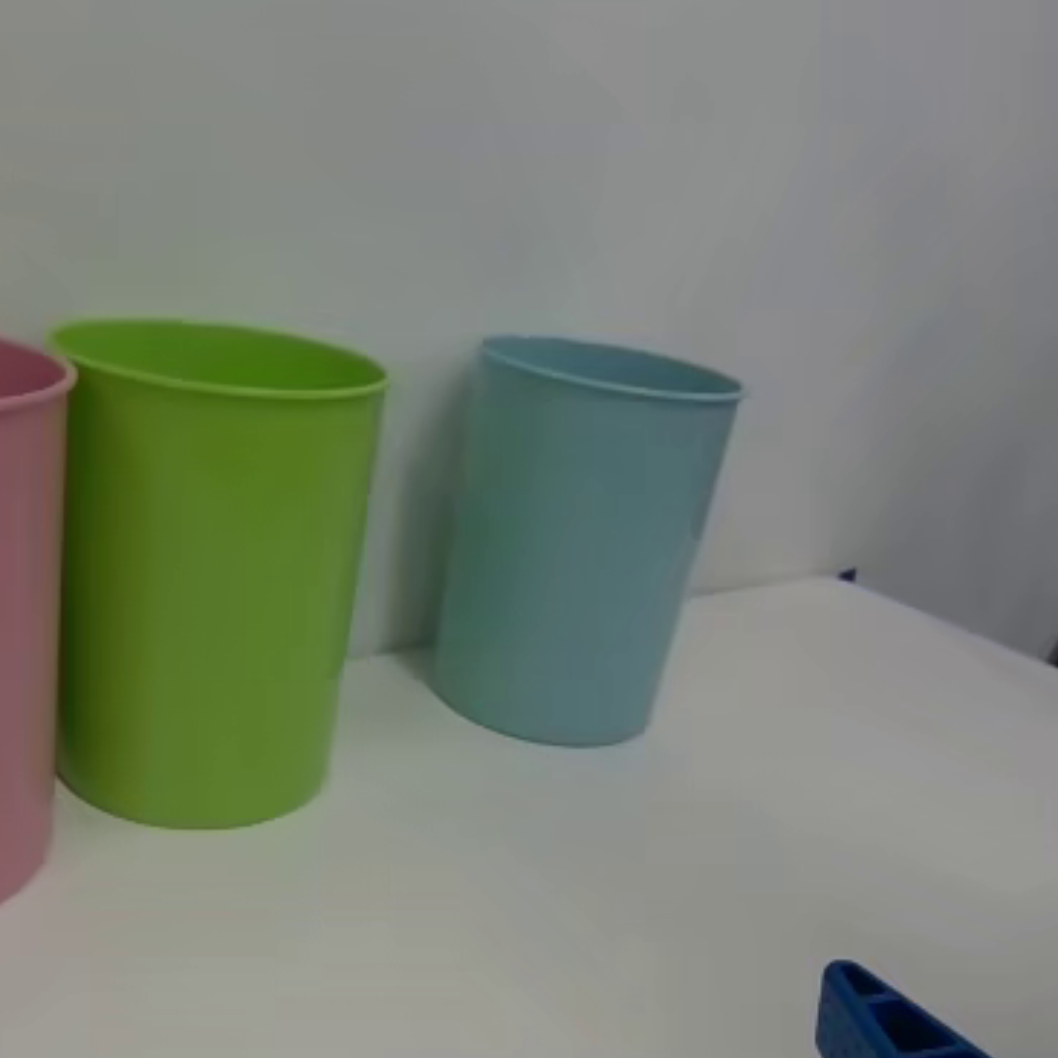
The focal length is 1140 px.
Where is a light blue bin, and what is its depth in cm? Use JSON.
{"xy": [585, 510], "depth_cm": 60.9}
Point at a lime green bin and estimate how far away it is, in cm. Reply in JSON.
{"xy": [212, 521], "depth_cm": 48.0}
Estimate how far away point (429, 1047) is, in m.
0.437
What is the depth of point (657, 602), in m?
0.647
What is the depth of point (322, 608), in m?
0.526
